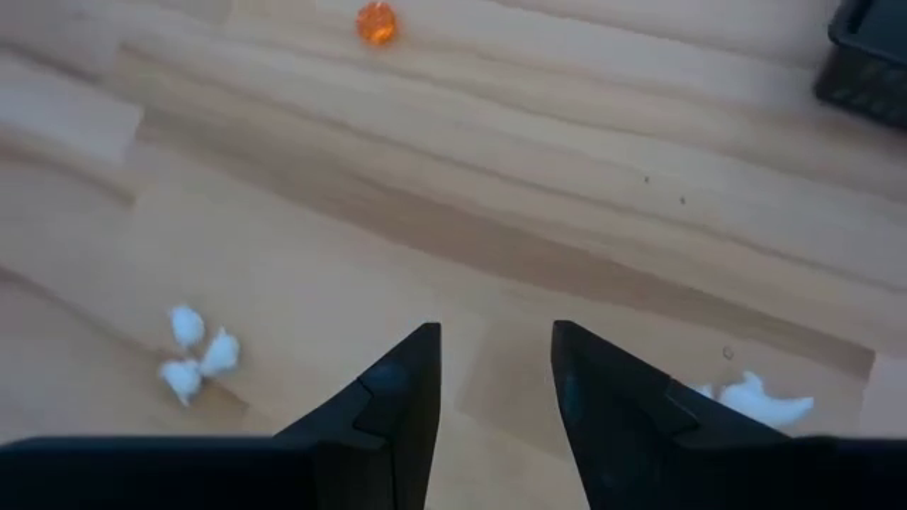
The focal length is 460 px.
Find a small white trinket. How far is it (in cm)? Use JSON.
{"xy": [221, 356], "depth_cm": 24.3}
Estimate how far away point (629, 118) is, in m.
0.23
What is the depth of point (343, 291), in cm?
24.4
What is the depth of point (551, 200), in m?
0.23
